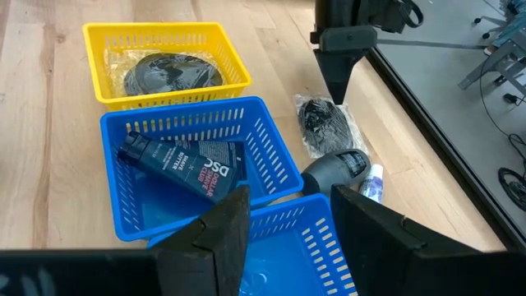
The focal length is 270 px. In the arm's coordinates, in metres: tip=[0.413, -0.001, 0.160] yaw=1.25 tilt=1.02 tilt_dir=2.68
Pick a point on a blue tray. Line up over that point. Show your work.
Blue tray: at (123, 224)
Where the gripper would land: (234, 278)
Offset right in the picture ≈ -0.088 m
Offset up in the picture ≈ 0.019 m
Picture right, in the arm's axes = (cos(yaw), sin(yaw)) = (cos(1.25), sin(1.25)) = (0.315, 0.949)
Picture up, in the arm's axes = (-sin(yaw), cos(yaw)) = (-0.949, 0.315)
Move = offset right * picture right + offset up * picture up = -0.088 * (0.315, 0.949) + 0.019 * (-0.949, 0.315) = (-0.046, -0.078) m
Goal = tip + move = (0.413, -0.001) + (-0.046, -0.078) = (0.367, -0.079) m
Distance to move = sqrt((-0.046)^2 + (-0.078)^2) = 0.091 m
Lined up before moving (within 0.02 m)? 0.091 >= 0.02, so no
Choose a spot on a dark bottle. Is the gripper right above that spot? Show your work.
Dark bottle: at (182, 167)
Where the gripper would land: (234, 278)
Offset right in the picture ≈ -0.057 m
Offset up in the picture ≈ 0.074 m
Picture right, in the arm's axes = (cos(yaw), sin(yaw)) = (cos(1.25), sin(1.25)) = (0.315, 0.949)
Picture up, in the arm's axes = (-sin(yaw), cos(yaw)) = (-0.949, 0.315)
Move = offset right * picture right + offset up * picture up = -0.057 * (0.315, 0.949) + 0.074 * (-0.949, 0.315) = (-0.088, -0.031) m
Goal = tip + move = (0.413, -0.001) + (-0.088, -0.031) = (0.325, -0.032) m
Distance to move = sqrt((-0.088)^2 + (-0.031)^2) = 0.093 m
Lined up (within 0.02 m)? 0.093 >= 0.02, so no
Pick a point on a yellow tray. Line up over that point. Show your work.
Yellow tray: at (234, 67)
Where the gripper would land: (234, 278)
Offset right in the picture ≈ -0.024 m
Offset up in the picture ≈ 0.216 m
Picture right, in the arm's axes = (cos(yaw), sin(yaw)) = (cos(1.25), sin(1.25)) = (0.315, 0.949)
Picture up, in the arm's axes = (-sin(yaw), cos(yaw)) = (-0.949, 0.315)
Move = offset right * picture right + offset up * picture up = -0.024 * (0.315, 0.949) + 0.216 * (-0.949, 0.315) = (-0.213, 0.045) m
Goal = tip + move = (0.413, -0.001) + (-0.213, 0.045) = (0.200, 0.044) m
Distance to move = sqrt((-0.213)^2 + 0.045^2) = 0.218 m
Lined up before moving (within 0.02 m)? 0.218 >= 0.02, so no
